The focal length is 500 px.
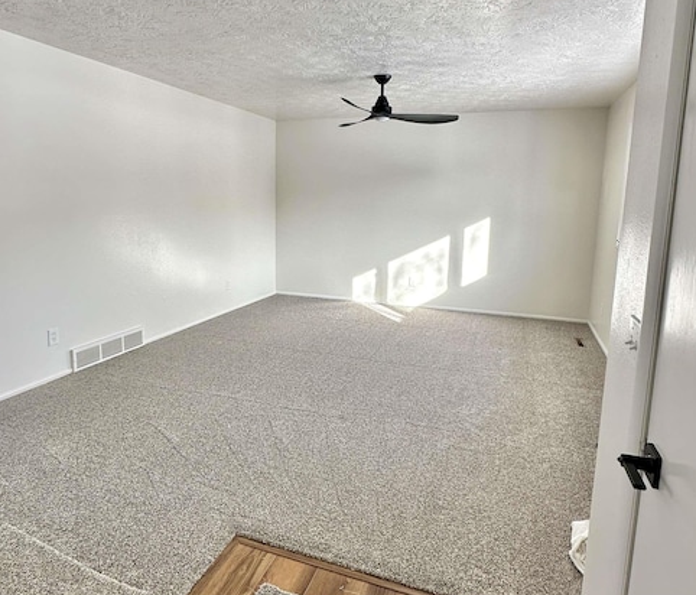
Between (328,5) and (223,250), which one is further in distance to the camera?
(223,250)

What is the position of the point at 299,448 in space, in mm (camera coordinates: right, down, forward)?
(-273, 836, 2767)

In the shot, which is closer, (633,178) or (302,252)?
(633,178)

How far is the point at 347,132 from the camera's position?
20.6 ft

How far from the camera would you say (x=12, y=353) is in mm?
3282

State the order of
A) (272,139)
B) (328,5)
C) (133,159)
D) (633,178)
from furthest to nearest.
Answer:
1. (272,139)
2. (133,159)
3. (328,5)
4. (633,178)

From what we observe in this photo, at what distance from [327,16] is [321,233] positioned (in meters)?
3.98

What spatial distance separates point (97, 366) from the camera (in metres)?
3.92

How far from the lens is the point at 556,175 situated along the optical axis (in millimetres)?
5695

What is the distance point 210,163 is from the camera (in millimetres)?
5221

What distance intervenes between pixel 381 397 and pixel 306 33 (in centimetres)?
242

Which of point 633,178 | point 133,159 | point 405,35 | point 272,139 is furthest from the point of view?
point 272,139

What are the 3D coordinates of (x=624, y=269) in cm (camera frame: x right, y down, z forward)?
(74, -8, 138)

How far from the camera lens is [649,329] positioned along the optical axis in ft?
3.54

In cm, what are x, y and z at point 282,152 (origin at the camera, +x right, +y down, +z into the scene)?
(-90, -196, 663)

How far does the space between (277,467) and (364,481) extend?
454 millimetres

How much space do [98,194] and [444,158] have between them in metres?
3.92

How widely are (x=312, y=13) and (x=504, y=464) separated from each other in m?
2.63

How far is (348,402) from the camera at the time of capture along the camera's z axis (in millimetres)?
3406

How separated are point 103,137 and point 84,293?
49.1 inches

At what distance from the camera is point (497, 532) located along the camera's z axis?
83.5 inches

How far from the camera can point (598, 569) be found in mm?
1420

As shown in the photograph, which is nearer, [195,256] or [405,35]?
[405,35]
